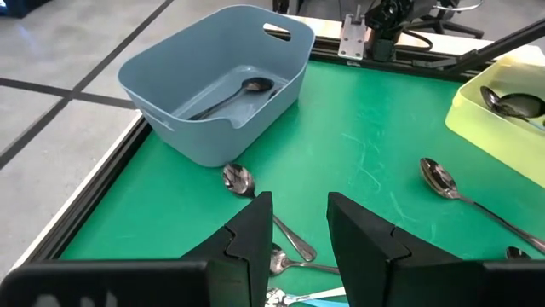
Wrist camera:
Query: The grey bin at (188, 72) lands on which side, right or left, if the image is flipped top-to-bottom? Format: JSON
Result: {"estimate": "left"}
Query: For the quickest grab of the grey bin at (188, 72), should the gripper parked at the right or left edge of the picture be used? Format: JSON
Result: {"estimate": "left"}
